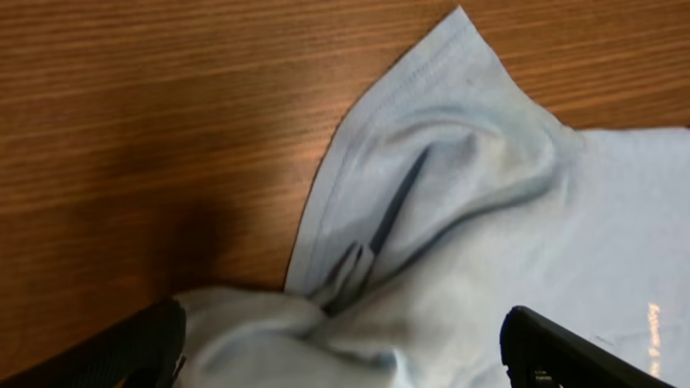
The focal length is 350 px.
Determine if the end effector, advanced 5.3 cm along its pointing direction, would still be short of the T-shirt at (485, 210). Answer: yes
Must the jaws be moved left so they line up with the T-shirt? Answer: no
